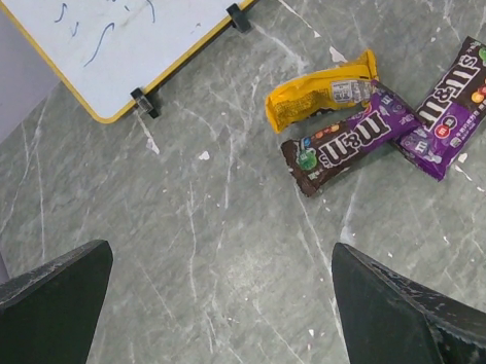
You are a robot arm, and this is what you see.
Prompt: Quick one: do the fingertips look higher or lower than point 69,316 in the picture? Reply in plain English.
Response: The fingertips are higher in the picture.

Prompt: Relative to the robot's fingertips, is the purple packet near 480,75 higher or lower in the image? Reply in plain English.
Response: The purple packet near 480,75 is higher in the image.

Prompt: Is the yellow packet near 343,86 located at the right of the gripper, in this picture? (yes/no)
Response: Yes

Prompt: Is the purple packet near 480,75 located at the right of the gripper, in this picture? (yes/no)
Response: Yes

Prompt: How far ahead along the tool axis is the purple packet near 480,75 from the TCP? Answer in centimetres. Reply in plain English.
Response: Only counting the approach direction, the purple packet near 480,75 is forward of the fingertip plane by 21.5 centimetres.

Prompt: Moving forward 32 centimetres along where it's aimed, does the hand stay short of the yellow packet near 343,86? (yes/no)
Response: No

